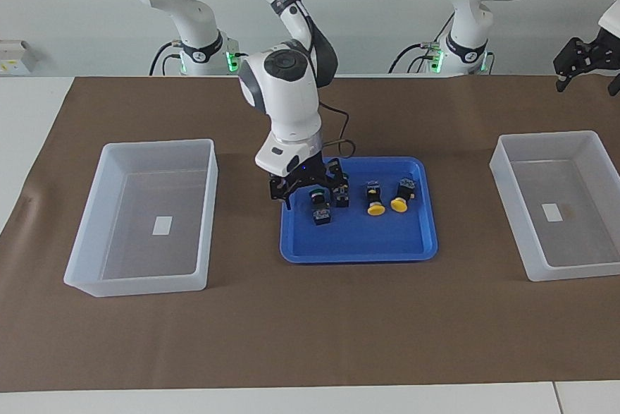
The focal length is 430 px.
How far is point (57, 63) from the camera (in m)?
1.944
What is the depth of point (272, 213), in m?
0.981
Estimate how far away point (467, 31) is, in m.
1.252
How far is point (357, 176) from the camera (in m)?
1.043
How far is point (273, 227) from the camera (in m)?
0.958
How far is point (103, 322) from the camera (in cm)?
83.5
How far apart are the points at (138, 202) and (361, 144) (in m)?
0.545
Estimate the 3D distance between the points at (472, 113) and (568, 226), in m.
0.371
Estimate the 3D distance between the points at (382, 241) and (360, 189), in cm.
13.9
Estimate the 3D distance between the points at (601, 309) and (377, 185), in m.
0.520
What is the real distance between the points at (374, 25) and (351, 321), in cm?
137.3
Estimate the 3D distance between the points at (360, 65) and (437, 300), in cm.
139.2
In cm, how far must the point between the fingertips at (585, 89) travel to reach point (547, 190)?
33.8
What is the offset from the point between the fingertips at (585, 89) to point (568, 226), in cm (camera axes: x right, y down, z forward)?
8.9, 27.2, 22.4
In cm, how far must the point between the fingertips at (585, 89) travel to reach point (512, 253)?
37.4
